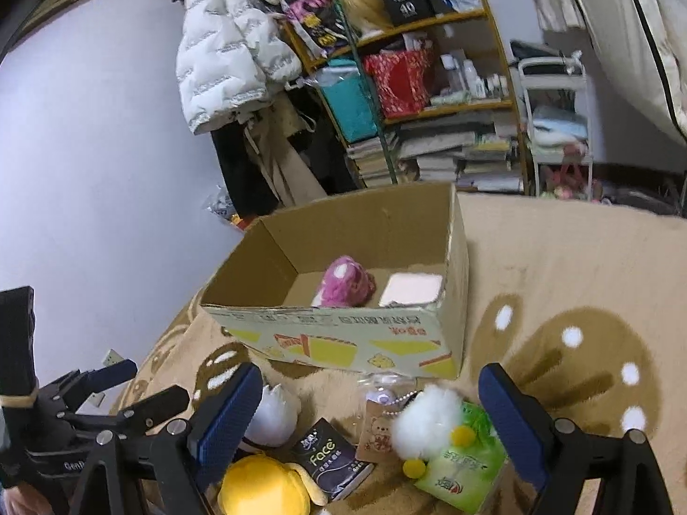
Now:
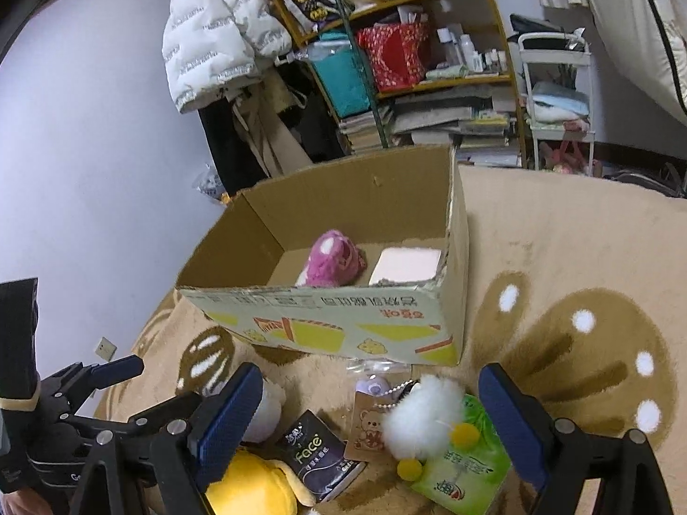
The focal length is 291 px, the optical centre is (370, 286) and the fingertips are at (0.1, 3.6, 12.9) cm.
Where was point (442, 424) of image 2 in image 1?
[443, 426]
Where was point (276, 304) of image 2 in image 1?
[297, 322]
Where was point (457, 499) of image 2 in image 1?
[456, 493]
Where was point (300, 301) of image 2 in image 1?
[320, 320]
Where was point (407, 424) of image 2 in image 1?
[412, 426]
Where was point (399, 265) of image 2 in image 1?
[405, 288]
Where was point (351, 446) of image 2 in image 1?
[361, 448]
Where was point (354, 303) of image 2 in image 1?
[367, 322]
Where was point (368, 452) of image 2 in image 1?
[377, 454]
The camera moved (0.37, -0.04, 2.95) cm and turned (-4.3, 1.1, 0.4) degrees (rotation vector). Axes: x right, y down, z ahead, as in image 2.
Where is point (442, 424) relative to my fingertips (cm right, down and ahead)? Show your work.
Same point in image 1: (443, 426)
Lens distortion: too large to triangulate
Estimated depth ≈ 15.4 cm
Right of the camera ≈ 4.2 cm
Down from the camera ≈ 8.1 cm
From the fingertips = (right, down, depth) - fingertips = (4.2, 8.1, 15.4) - (0.1, 3.6, 12.9) = (4.1, 4.5, 2.5) cm
If I closed now, would that point be between the fingertips? no
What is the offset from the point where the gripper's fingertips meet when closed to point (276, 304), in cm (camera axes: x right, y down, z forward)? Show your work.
Same point in image 1: (297, 322)
Lens distortion: too large to triangulate
Estimated depth ≈ 19.2 cm
Right of the camera ≈ -6.5 cm
Down from the camera ≈ 1.3 cm
From the fingertips = (right, down, depth) - fingertips = (-6.5, 1.3, 19.2) - (0.1, 3.6, 12.9) = (-6.6, -2.3, 6.3) cm
If I closed now, would that point be between the fingertips? no
